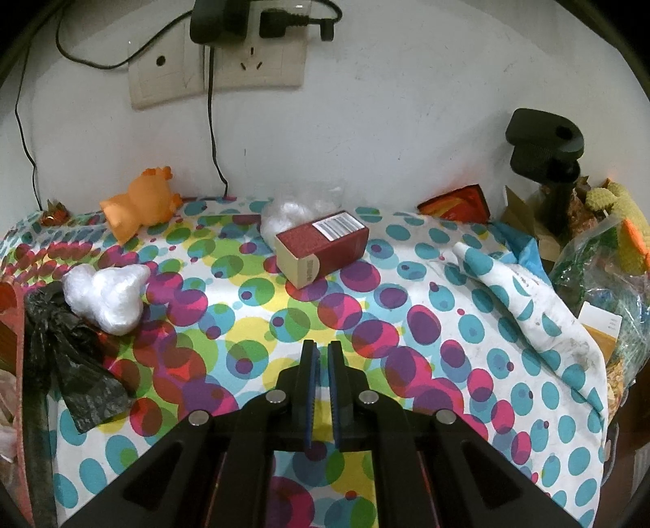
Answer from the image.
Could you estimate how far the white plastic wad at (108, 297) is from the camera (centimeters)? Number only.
10.8
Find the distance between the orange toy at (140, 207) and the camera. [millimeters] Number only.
175
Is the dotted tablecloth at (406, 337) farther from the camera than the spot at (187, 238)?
No.
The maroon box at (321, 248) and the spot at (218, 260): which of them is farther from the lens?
spot at (218, 260)
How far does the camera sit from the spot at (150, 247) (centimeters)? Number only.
18.6
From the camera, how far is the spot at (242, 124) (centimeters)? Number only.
18.5
